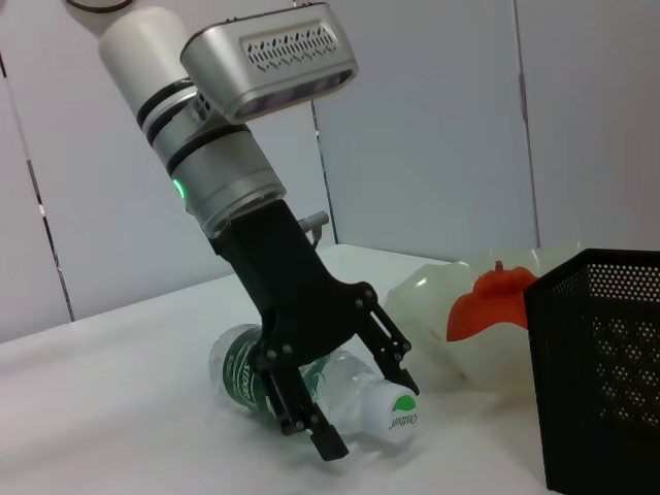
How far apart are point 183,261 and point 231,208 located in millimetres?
590

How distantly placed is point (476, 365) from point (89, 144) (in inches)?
24.66

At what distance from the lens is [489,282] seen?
0.466m

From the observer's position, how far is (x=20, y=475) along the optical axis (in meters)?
0.439

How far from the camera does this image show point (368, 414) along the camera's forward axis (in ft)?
1.218

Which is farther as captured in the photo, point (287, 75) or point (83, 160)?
point (83, 160)

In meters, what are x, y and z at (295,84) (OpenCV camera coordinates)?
(-0.019, -0.077, 0.291)

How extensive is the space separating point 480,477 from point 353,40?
64.2cm

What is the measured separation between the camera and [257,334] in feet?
1.512

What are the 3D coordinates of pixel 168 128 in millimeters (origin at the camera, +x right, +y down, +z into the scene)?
(-94, -68, 352)

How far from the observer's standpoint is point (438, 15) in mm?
700

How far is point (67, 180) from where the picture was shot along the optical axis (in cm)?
82.5

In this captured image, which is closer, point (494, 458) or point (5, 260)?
point (494, 458)

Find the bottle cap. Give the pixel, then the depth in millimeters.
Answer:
[400,414], 366 millimeters

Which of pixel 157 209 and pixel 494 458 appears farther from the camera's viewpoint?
pixel 157 209

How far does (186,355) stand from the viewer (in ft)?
2.047

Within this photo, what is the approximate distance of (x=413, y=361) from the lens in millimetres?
513

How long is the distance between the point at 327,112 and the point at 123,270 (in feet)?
1.226
